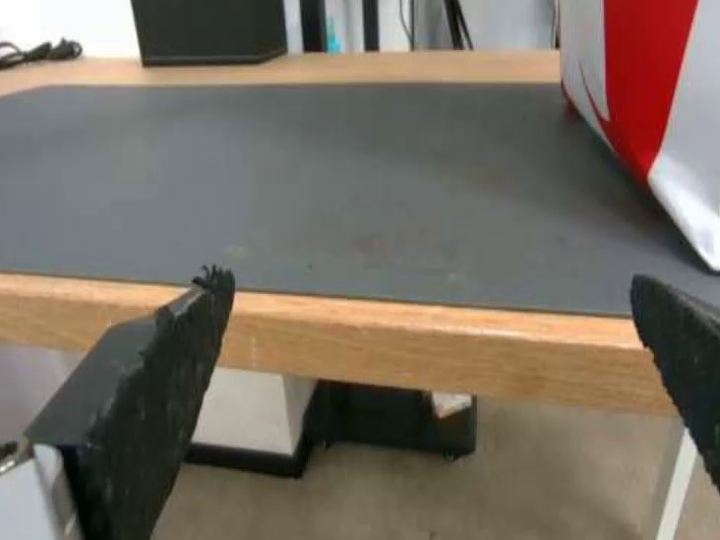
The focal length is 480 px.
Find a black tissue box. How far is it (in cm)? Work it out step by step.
Position in the image: (222, 19)
Endpoints: (136, 24), (283, 16)
Size in pixels = sqrt((283 - 136)^2 + (24 - 16)^2) = 147 px
Actual size ≈ 22.7 cm
Distance = focal length * actual size / size in pixels = 480 * 22.7 / 147 = 74.1 cm
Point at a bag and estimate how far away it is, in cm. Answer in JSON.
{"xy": [714, 46], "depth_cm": 18.6}
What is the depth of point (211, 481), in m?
1.196
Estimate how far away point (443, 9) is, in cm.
277.5
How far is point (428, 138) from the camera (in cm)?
38.7
